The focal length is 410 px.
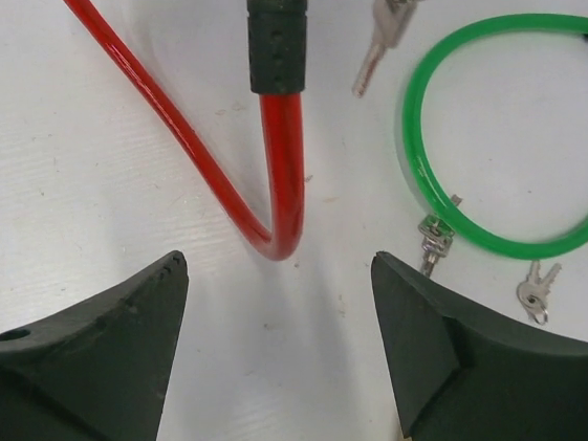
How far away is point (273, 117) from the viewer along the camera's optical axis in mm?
123

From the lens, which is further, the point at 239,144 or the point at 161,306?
the point at 239,144

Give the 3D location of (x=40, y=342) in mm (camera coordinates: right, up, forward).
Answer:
(-44, -21, 69)

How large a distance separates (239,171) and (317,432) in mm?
172

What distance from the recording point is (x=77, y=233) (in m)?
0.246

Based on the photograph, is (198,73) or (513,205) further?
(513,205)

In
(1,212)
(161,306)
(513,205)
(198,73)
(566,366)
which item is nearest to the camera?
(566,366)

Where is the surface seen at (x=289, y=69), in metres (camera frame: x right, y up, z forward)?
(-0.001, 0.042, 0.113)

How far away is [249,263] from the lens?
0.861ft

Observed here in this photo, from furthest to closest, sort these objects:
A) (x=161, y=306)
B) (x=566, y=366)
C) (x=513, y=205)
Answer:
1. (x=513, y=205)
2. (x=161, y=306)
3. (x=566, y=366)

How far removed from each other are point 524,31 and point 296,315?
0.293 meters

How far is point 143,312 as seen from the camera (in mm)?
102

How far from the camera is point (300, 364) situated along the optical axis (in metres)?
0.258

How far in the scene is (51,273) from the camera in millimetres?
240

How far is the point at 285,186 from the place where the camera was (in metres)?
0.140

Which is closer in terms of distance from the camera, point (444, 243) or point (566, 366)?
point (566, 366)

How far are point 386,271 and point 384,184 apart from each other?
0.162 m

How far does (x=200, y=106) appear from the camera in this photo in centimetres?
27.3

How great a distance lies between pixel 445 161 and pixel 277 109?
0.700ft

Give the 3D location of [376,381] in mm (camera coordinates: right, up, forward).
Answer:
(53, -104, 265)

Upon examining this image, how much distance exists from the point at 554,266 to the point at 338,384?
7.19 inches

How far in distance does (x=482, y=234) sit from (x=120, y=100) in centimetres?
25.9

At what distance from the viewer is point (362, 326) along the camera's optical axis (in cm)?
26.9
